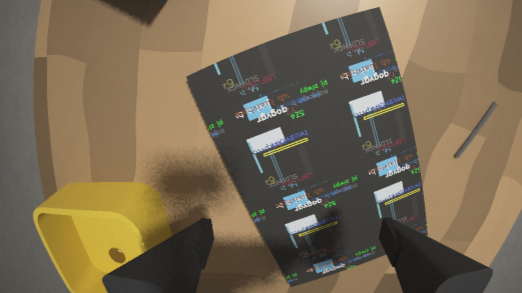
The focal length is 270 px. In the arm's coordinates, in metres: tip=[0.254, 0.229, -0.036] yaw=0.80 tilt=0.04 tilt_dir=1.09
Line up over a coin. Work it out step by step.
Coin: pixel (116, 255)
Going straight down, the gripper lands at: (291, 183)
Error right in the image ≈ -0.180 m
Error up in the image ≈ -0.090 m
Image right, in the arm's axes = (cos(yaw), sin(yaw)) = (cos(0.80), sin(0.80)) = (0.697, 0.717)
Image up, in the arm's axes = (-sin(yaw), cos(yaw)) = (-0.717, 0.697)
Move = error right × image right + error up × image up = -0.180 × (0.697, 0.717) + (-0.090) × (-0.717, 0.697) = (-0.061, -0.192) m
New position = tip + move = (0.254, 0.229) + (-0.061, -0.192) = (0.193, 0.037) m
Distance to move = √((-0.061)² + (-0.192)²) = 0.201 m
Lined up before the move (within 0.02 m)? 0.201 ≥ 0.02, so no
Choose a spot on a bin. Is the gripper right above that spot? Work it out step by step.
Bin: pixel (95, 236)
Going straight down, the gripper lands at: (291, 183)
Error right in the image ≈ -0.202 m
Error up in the image ≈ -0.069 m
Image right, in the arm's axes = (cos(yaw), sin(yaw)) = (cos(0.80), sin(0.80)) = (0.697, 0.717)
Image up, in the arm's axes = (-sin(yaw), cos(yaw)) = (-0.717, 0.697)
Move = error right × image right + error up × image up = -0.202 × (0.697, 0.717) + (-0.069) × (-0.717, 0.697) = (-0.091, -0.193) m
New position = tip + move = (0.254, 0.229) + (-0.091, -0.193) = (0.163, 0.036) m
Distance to move = √((-0.091)² + (-0.193)²) = 0.213 m
Lined up (within 0.02 m)? 0.213 ≥ 0.02, so no
